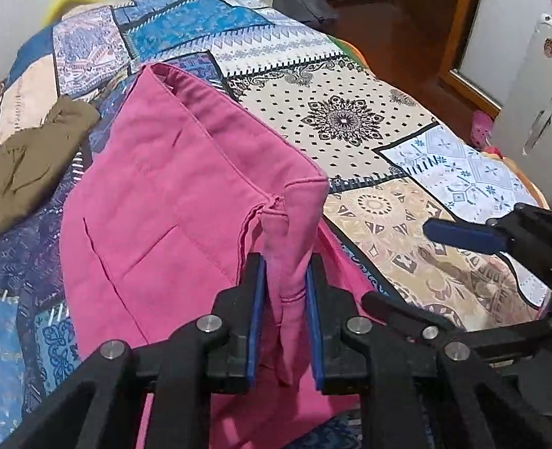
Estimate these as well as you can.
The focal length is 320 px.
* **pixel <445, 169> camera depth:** 329 mm.
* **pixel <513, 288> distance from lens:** 221 mm.
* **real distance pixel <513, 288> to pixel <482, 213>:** 89 mm.
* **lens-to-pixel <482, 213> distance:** 276 mm.
